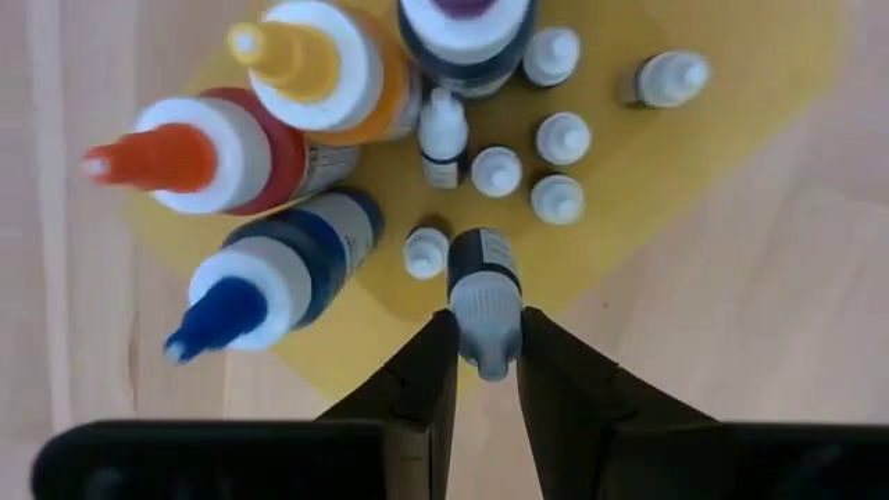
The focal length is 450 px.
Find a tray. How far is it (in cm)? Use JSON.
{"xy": [667, 181], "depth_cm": 19.0}
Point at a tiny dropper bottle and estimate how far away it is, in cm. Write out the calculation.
Position in the image: (485, 285)
Opposite edges: (449, 308), (520, 301)
Span in the image = sqrt((520 - 449)**2 + (308 - 301)**2) = 71 px
True span ~ 1.6 cm
Distance from the camera = focal length * true span / span in the image = 450 * 1.6 / 71 = 10.1 cm
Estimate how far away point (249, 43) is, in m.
0.086
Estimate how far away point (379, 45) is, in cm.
10.9
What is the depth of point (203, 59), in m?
0.191
